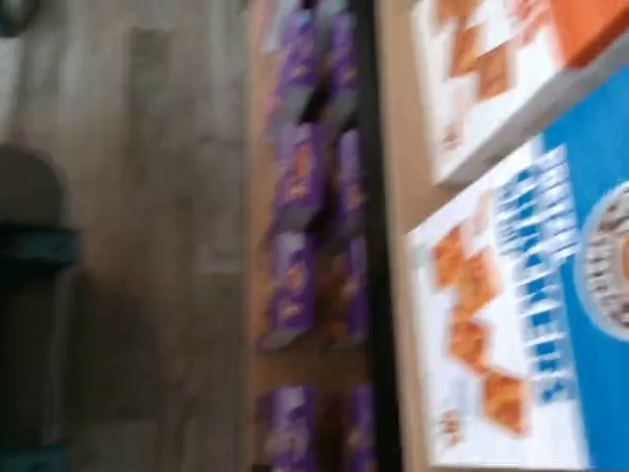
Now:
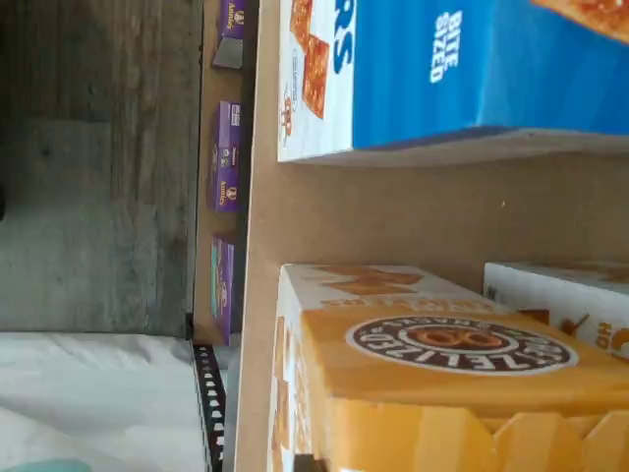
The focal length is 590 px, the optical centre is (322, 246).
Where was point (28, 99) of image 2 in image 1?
[75, 407]
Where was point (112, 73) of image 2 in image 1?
[156, 370]
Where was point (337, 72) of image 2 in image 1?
[546, 402]
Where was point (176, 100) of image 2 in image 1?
[216, 387]
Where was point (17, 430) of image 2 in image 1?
out of view
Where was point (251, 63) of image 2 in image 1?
[387, 375]
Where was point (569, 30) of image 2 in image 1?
out of view
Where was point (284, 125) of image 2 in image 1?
[445, 433]
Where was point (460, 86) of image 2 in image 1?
out of view
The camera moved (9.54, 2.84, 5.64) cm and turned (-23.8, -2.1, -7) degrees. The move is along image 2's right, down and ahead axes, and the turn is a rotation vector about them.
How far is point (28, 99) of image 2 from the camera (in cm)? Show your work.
Match in image 1: (75, 407)
Lens distortion: small
With the camera's turn undone = (75, 407) rotated by (23.8, 2.1, 7) degrees = (101, 128)
Parallax in x = 101 - 28 = 73 px
Pixels from centre = 101 - 322 = -221 px
Depth = (focal length × move right - pixels from centre × move ahead) / parallax = (590 × 9.54 - (-221) × 5.64) / 73 = (5628.6 - (-1246.44)) / 73 = 6875.04 / 73 = 94.2 cm
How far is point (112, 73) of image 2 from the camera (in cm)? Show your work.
Match in image 1: (156, 370)
Lens distortion: small
With the camera's turn undone = (156, 370) rotated by (23.8, 2.1, 7) degrees = (180, 102)
Parallax in x = 180 - 112 = 68 px
Pixels from centre = 180 - 322 = -142 px
Depth = (focal length × move right - pixels from centre × move ahead) / parallax = (590 × 9.54 - (-142) × 5.64) / 68 = (5628.6 - (-800.88)) / 68 = 6429.48 / 68 = 94.6 cm
